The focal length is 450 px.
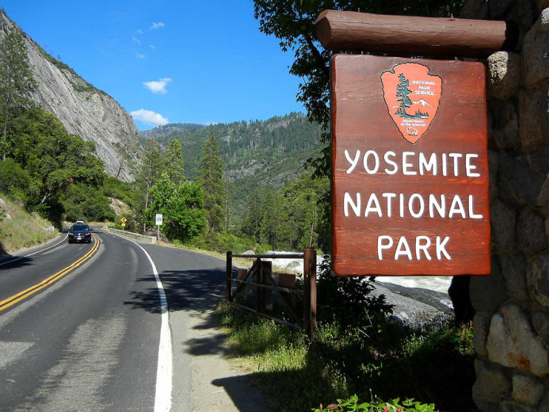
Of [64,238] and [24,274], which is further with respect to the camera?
[64,238]

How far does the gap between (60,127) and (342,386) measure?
6588 cm

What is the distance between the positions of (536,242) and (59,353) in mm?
6792

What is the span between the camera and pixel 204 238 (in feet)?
229

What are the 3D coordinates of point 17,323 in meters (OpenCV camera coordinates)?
(-5.03, 2.30, 8.83)

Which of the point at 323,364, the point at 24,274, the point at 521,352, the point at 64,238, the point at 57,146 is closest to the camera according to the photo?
the point at 521,352

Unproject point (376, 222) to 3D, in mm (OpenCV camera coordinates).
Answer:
(683, 108, 2955)

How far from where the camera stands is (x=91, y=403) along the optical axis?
4988 mm

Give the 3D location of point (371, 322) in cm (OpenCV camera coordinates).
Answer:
(128, 155, 587)

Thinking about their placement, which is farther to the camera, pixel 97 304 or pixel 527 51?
pixel 97 304

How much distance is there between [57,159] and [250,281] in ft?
188

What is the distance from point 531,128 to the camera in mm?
2799

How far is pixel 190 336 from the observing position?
826cm

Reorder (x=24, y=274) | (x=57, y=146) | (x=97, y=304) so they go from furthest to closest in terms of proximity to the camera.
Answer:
(x=57, y=146)
(x=24, y=274)
(x=97, y=304)

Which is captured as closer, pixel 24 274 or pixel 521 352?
pixel 521 352

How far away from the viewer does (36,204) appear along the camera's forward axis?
179 ft

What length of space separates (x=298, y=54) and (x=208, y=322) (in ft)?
20.8

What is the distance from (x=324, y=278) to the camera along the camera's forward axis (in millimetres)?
7712

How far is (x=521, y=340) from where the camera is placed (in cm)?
278

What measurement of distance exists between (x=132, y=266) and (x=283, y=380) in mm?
17343

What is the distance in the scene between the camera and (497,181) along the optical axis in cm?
316

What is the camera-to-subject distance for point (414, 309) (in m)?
10.8

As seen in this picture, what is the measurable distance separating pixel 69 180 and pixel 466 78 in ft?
204
